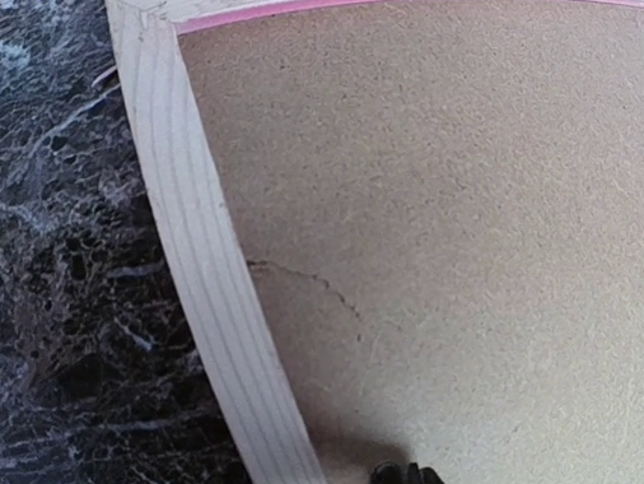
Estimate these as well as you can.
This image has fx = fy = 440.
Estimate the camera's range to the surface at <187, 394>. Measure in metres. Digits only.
0.094
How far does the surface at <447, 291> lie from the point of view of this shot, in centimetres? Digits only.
10.1
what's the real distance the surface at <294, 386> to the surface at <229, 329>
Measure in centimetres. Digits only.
1.9
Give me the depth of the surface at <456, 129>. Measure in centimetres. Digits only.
10.8
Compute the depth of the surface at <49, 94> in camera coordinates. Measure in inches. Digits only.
3.6
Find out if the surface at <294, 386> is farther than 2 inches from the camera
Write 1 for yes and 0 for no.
1
